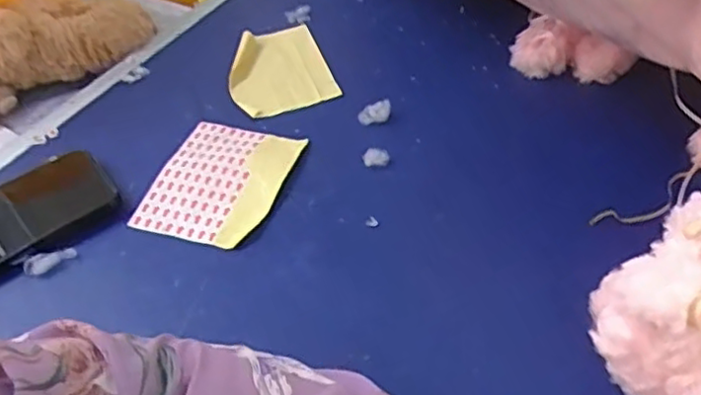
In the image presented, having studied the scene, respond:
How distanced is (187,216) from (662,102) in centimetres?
38.8

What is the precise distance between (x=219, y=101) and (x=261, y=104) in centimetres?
4.0

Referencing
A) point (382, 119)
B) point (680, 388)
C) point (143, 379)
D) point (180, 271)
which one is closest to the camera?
point (143, 379)

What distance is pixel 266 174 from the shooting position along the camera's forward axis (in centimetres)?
51.3

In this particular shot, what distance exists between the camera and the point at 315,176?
51.6cm

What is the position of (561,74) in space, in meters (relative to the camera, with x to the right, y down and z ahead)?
(0.183, -0.107, 0.574)

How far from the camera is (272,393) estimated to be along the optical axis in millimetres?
314

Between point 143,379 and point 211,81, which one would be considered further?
point 211,81

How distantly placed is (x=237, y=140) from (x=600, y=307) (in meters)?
0.31

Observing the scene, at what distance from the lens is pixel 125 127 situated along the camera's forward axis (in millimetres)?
574

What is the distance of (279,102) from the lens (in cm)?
56.9

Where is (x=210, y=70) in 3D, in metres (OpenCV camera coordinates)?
(-0.127, -0.116, 0.604)

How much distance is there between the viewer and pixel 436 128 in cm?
53.5

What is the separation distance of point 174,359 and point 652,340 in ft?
0.79

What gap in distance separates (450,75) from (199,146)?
226mm

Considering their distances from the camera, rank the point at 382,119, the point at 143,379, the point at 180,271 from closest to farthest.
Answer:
the point at 143,379 < the point at 180,271 < the point at 382,119

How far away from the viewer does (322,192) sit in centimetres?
50.5

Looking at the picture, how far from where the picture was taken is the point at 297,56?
58.7 centimetres

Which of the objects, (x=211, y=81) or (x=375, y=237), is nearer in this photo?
(x=375, y=237)

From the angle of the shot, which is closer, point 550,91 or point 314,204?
point 314,204

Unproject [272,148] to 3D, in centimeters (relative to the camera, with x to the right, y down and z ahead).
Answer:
(-6.3, -4.0, 53.6)

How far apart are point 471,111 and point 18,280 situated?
14.41 inches

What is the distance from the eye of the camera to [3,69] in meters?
0.60
